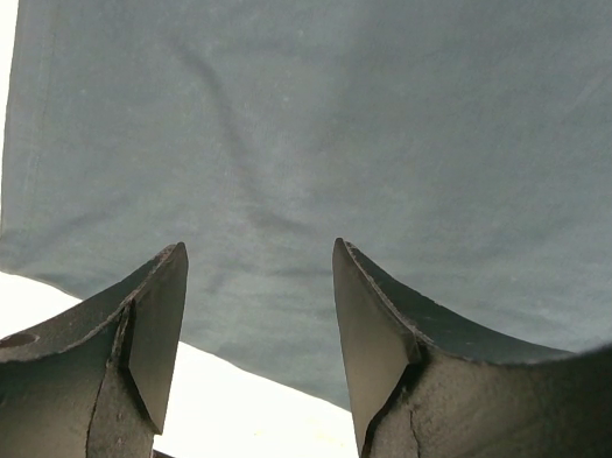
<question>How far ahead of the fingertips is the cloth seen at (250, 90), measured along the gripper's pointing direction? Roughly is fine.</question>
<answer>0.14m.</answer>
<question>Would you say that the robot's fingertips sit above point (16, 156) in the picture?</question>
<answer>No.</answer>
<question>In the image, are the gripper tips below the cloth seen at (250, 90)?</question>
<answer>Yes.</answer>
